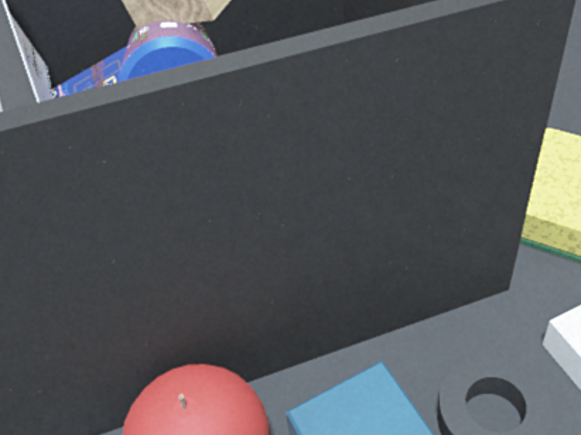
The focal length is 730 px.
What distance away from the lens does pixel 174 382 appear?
36.3cm

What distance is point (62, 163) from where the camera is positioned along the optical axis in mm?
277

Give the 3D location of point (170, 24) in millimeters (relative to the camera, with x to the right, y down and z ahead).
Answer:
(-64, -103, 385)

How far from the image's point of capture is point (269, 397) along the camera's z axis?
16.75 inches

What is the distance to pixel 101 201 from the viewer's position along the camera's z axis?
297mm

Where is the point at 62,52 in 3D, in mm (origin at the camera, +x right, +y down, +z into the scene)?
(-163, -118, 519)

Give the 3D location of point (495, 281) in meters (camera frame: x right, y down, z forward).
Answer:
(0.127, 0.040, 0.448)

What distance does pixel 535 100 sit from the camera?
1.121 feet

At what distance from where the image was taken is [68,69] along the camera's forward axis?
0.531 meters

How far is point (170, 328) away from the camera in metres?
0.371

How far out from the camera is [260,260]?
0.358m

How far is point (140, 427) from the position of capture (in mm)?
352
